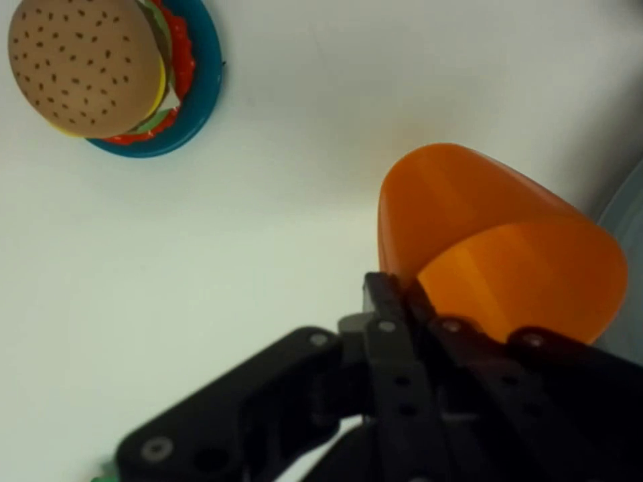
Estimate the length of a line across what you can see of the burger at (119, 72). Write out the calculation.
Actual size ≈ 7.7 cm
Endpoints: (13, 72), (192, 72)
Apparent size = 192 - 13 = 179 px
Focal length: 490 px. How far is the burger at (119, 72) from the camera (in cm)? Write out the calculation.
Depth = focal length · actual size / apparent size = 490 · 7.7 / 179 = 21.1 cm
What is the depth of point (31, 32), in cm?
19.7
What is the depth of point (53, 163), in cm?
28.2
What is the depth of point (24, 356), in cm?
32.8
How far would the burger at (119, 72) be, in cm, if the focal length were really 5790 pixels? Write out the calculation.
Depth = focal length · actual size / apparent size = 5790 · 7.7 / 179 = 249.1 cm
